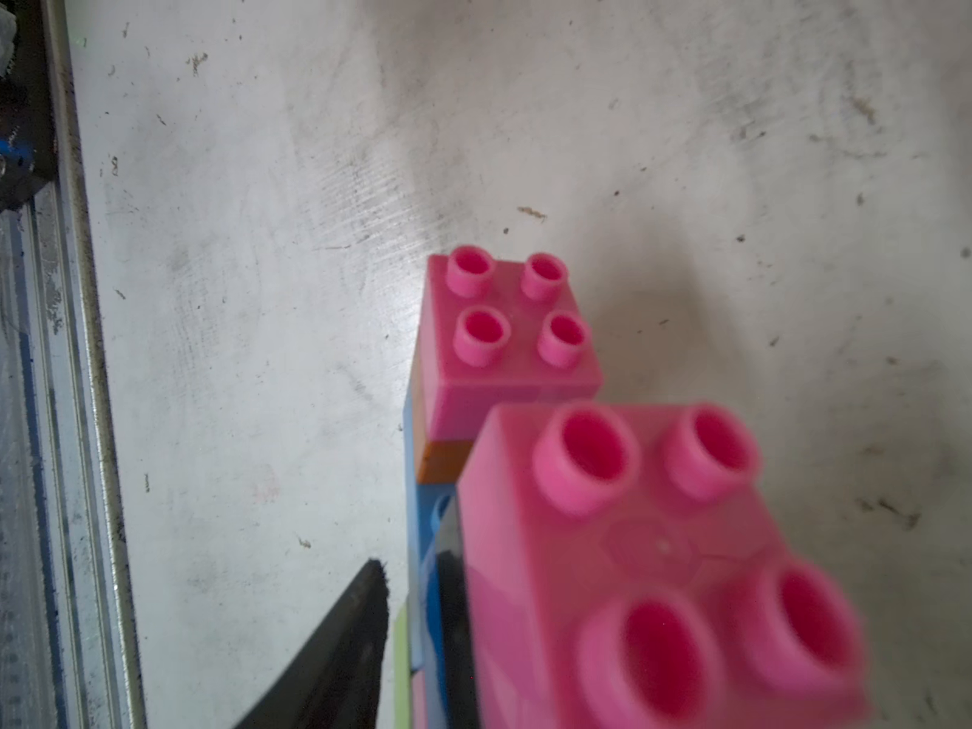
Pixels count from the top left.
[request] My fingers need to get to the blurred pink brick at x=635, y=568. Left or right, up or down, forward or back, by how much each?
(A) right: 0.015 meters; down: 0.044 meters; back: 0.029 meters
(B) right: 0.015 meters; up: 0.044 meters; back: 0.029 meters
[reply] (B) right: 0.015 meters; up: 0.044 meters; back: 0.029 meters
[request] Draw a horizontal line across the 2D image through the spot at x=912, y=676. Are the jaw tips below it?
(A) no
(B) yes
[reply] (A) no
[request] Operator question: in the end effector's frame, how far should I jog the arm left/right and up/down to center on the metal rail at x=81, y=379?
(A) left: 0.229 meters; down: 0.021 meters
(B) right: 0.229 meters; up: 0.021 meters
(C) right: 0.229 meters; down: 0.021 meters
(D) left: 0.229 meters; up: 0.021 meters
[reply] (A) left: 0.229 meters; down: 0.021 meters
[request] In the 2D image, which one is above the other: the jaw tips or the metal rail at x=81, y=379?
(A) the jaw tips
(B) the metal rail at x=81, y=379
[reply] (B) the metal rail at x=81, y=379
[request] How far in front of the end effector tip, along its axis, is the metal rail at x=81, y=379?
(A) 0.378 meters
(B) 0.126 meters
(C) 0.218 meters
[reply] (B) 0.126 meters
